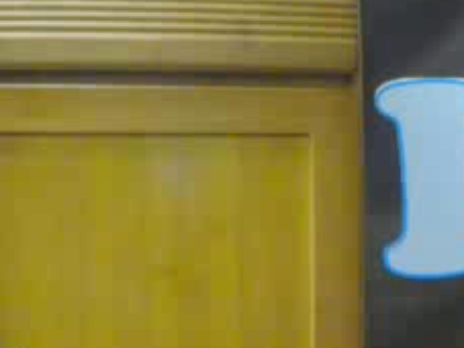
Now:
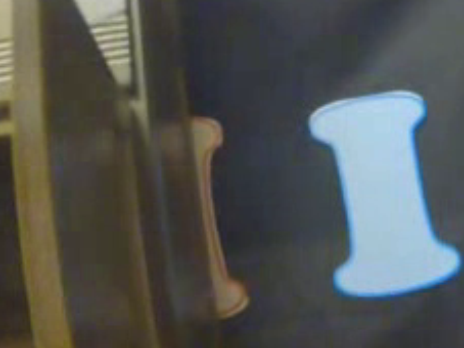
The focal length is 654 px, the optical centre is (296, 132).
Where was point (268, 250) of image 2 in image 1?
hidden
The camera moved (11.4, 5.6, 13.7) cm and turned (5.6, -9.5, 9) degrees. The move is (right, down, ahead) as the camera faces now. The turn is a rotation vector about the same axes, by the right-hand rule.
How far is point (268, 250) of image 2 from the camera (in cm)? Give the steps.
Same point in image 1: hidden, so can't triangulate
Depth by eye ≈ 82.7 cm
